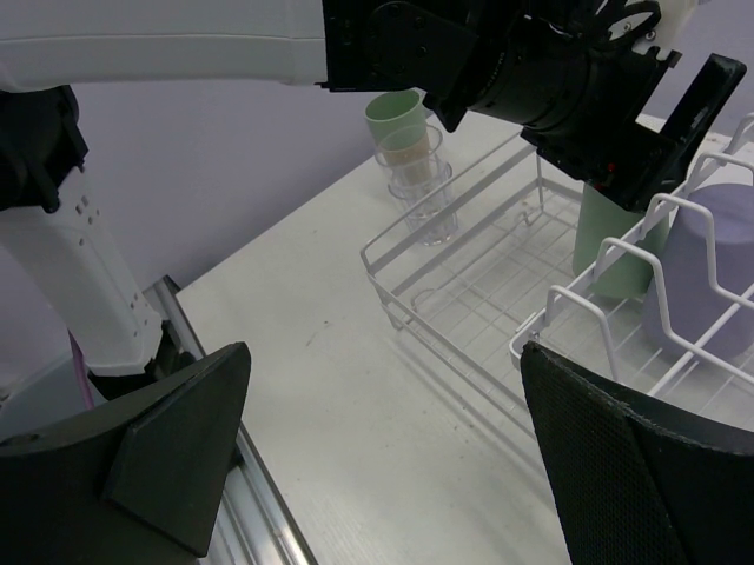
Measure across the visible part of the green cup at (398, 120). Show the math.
Real span ≈ 7.0 cm
Edge pixels: (370, 128), (424, 113)
Apparent span = sqrt((424 - 370)^2 + (128 - 113)^2) = 56 px
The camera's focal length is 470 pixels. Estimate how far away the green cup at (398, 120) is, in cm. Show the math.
Distance = focal length * real span / apparent span = 470 * 7.0 / 56 = 58.8 cm
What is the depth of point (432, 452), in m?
0.445
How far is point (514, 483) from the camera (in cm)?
40.5
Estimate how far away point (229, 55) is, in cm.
22.8
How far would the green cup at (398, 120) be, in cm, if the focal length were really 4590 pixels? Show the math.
Distance = focal length * real span / apparent span = 4590 * 7.0 / 56 = 573.8 cm
